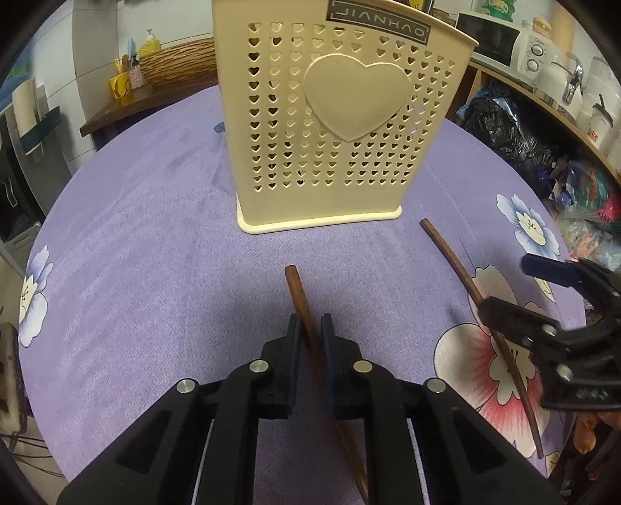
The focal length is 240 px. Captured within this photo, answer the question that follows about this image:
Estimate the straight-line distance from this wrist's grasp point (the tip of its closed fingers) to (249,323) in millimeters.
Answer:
34

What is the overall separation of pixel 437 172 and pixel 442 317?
191 millimetres

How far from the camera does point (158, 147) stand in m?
0.23

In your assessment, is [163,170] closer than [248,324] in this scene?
No

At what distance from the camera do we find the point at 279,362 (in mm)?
80

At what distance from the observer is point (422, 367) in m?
0.12

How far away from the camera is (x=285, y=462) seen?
0.09 metres

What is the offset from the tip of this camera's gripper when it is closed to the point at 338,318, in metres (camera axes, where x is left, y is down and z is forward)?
(-0.016, -0.002, 0.003)

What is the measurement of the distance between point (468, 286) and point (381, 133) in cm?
12.7

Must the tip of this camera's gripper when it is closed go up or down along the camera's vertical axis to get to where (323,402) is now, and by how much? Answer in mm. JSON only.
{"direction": "down", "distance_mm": 37}

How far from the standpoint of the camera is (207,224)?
0.536 ft

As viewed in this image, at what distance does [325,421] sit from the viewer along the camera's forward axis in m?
0.10

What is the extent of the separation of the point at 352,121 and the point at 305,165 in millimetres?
38

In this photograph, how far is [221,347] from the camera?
116 mm

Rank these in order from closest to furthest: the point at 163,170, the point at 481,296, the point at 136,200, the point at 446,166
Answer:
the point at 481,296 < the point at 136,200 < the point at 163,170 < the point at 446,166

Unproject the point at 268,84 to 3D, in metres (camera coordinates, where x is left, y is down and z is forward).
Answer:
(0.019, -0.078, 0.083)

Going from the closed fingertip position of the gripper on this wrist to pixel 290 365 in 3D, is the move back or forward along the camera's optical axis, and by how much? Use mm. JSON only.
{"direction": "back", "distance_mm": 51}

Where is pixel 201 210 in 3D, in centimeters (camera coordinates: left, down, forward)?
(8.6, -4.0, 17.1)

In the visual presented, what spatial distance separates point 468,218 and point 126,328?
11.87 inches

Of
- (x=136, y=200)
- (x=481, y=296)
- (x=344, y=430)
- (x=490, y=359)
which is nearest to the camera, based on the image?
(x=344, y=430)

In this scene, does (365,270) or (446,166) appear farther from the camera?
(446,166)

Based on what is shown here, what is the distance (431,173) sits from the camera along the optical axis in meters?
0.24

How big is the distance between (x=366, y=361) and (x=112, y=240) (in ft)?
0.67

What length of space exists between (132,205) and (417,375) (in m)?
0.26

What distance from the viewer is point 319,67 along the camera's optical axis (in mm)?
80

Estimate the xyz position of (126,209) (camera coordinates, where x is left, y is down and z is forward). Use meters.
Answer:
(0.168, -0.047, 0.166)

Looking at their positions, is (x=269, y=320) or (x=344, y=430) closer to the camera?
(x=344, y=430)
